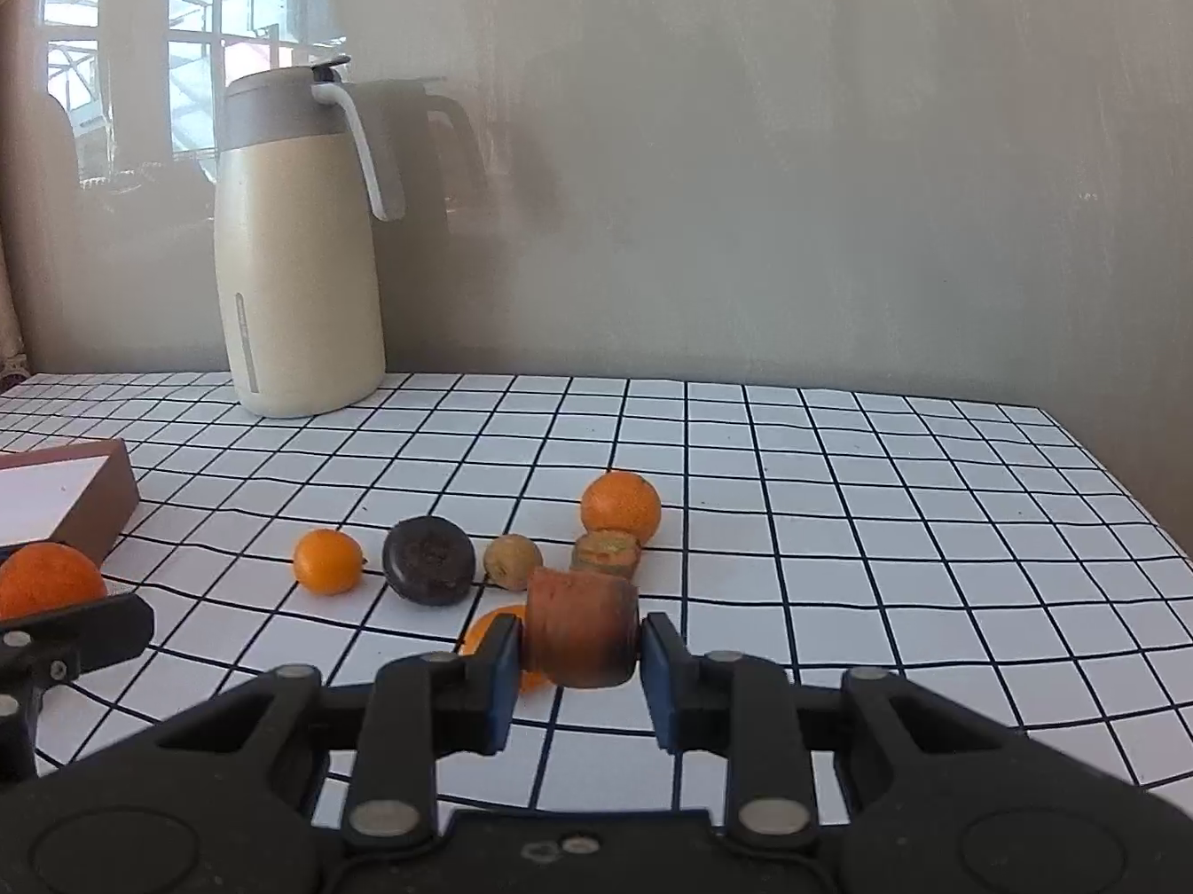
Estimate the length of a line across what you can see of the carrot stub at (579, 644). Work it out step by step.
Actual span ≈ 2.6 cm
Opposite edges: (578, 688), (583, 569)
Span in the image = sqrt((583 - 578)^2 + (688 - 569)^2) = 119 px
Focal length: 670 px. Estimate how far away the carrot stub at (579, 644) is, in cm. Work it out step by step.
Depth = focal length * actual span / span in the image = 670 * 2.6 / 119 = 14.6 cm
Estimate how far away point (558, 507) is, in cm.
37.2
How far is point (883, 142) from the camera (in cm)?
45.3
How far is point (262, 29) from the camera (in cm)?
47.0
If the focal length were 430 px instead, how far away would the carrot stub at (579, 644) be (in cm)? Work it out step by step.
Depth = focal length * actual span / span in the image = 430 * 2.6 / 119 = 9.4 cm
